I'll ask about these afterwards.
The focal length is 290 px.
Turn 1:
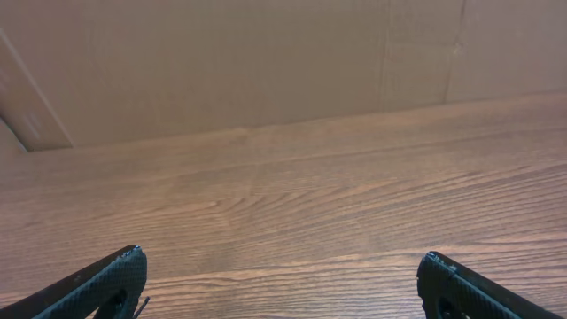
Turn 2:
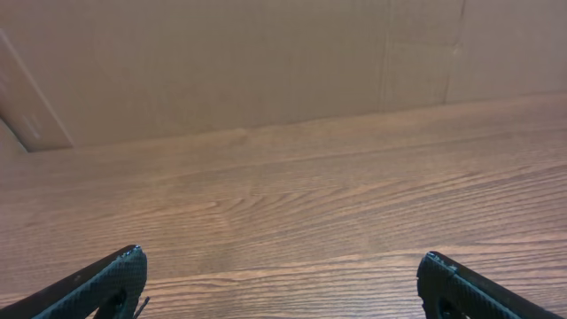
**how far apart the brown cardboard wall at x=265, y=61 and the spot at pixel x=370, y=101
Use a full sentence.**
The distance of the brown cardboard wall at x=265, y=61 from the spot at pixel x=370, y=101 is about 234 mm.

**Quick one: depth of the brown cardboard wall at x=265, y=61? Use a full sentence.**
The camera sees the brown cardboard wall at x=265, y=61 at a depth of 547 mm.

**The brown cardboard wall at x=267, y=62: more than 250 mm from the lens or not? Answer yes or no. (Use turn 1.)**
Yes.

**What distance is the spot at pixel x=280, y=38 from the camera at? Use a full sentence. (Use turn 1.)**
From the lens, the spot at pixel x=280, y=38 is about 528 mm away.

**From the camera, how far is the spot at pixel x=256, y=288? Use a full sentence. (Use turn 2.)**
Along the camera's viewing axis, the spot at pixel x=256, y=288 is 277 mm out.

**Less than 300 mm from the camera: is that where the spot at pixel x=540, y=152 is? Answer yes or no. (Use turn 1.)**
No.

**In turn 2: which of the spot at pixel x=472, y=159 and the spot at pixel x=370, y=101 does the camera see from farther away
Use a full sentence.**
Ranking the spot at pixel x=472, y=159 and the spot at pixel x=370, y=101 by depth, the farther comes out as the spot at pixel x=370, y=101.

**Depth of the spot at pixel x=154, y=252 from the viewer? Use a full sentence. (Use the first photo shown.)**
The spot at pixel x=154, y=252 is at a depth of 330 mm.

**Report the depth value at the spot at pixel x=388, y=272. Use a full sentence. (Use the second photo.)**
Judging by eye, the spot at pixel x=388, y=272 is 279 mm from the camera.

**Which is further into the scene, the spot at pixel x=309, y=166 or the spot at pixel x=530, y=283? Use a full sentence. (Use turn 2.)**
In terms of distance to the camera, between the spot at pixel x=309, y=166 and the spot at pixel x=530, y=283 the larger belongs to the spot at pixel x=309, y=166.

